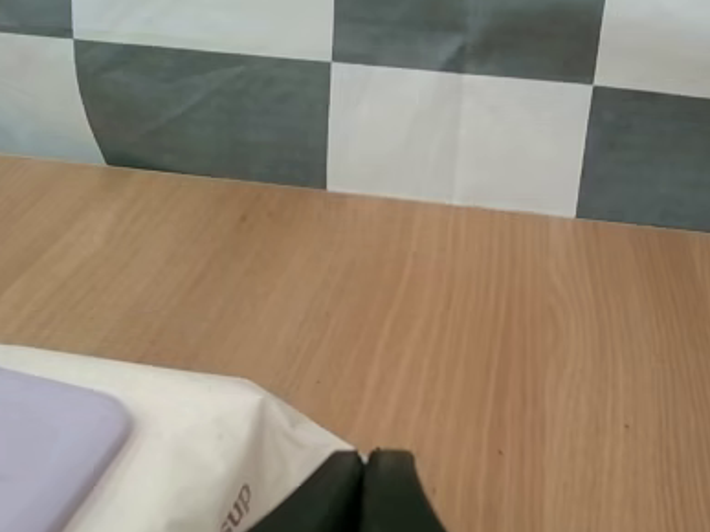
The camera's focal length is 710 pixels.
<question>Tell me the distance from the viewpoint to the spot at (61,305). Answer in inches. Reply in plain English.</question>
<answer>It's 14.2 inches away.</answer>
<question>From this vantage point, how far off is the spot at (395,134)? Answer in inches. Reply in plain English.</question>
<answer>Close to 17.2 inches.</answer>
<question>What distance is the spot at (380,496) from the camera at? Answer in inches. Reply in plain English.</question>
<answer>Close to 3.9 inches.</answer>
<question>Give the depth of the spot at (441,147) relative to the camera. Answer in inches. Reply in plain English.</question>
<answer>17.0 inches, roughly.</answer>
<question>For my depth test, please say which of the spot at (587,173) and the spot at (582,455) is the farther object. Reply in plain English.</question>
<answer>The farther one is the spot at (587,173).</answer>
